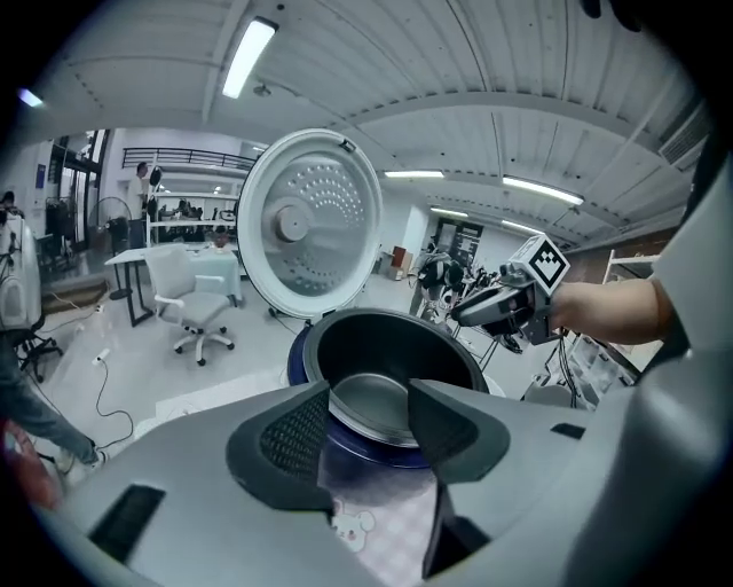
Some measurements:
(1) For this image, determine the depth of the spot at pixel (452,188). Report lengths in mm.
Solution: 3528 millimetres
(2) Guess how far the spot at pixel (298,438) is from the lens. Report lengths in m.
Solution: 0.061 metres
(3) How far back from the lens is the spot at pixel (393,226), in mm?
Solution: 4788 millimetres
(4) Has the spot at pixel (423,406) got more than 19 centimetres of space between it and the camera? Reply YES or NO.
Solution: NO
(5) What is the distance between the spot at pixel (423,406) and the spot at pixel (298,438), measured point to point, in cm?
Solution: 6.2 centimetres
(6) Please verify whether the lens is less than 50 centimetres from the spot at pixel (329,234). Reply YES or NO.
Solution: YES
